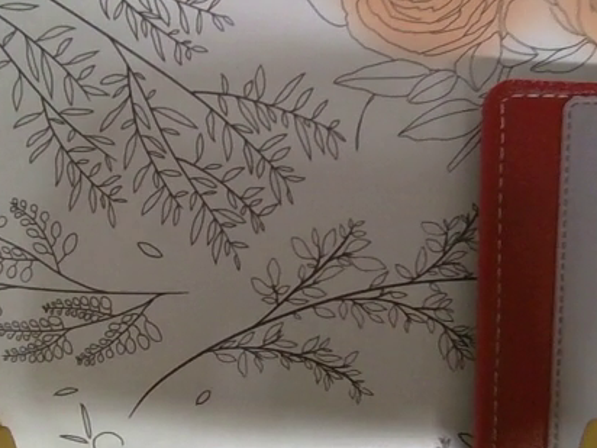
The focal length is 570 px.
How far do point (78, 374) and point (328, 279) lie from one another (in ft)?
0.191

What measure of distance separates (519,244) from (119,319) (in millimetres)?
84

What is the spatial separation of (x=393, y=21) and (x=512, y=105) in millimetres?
30

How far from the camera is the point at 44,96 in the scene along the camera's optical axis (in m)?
0.120

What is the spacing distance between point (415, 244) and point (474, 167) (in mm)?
20

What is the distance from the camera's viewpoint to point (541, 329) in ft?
0.366

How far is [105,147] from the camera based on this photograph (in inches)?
4.73

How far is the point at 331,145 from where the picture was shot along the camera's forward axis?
12.0 cm

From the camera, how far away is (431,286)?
12.0cm

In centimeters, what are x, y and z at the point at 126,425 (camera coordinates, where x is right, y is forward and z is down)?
(-3.8, 12.1, 4.4)

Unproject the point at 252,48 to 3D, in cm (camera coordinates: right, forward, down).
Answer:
(-1.0, 12.0, -3.7)

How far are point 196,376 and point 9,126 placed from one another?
6.7 cm

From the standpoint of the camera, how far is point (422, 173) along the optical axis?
0.120m

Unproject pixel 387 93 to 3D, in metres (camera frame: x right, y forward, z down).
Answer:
(0.019, 0.120, -0.027)

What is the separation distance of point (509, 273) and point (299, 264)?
4.2 centimetres

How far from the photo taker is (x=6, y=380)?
0.397 ft

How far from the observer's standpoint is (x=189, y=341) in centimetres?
12.1

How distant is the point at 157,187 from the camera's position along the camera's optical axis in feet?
0.394
